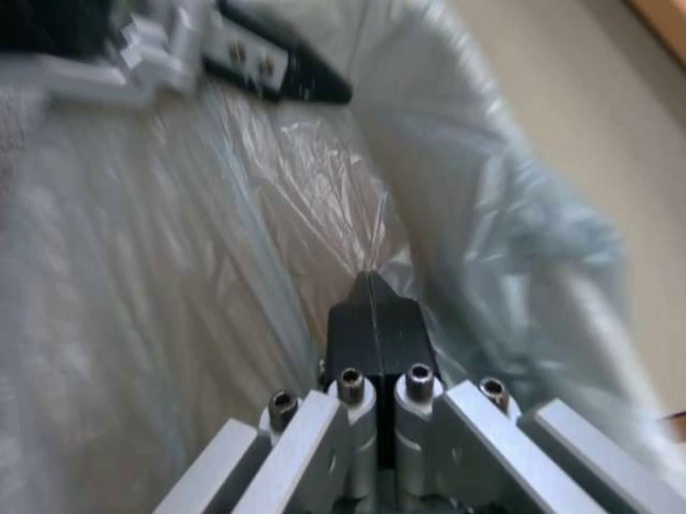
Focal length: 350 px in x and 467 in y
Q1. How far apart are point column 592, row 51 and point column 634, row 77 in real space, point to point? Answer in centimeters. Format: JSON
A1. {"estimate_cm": 3.2}

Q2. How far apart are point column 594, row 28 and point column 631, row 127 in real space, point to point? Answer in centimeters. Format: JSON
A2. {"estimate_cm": 5.9}

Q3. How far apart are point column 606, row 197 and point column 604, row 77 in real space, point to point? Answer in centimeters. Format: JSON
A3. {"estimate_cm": 6.6}

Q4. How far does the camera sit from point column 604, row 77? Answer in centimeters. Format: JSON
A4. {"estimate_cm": 24.8}

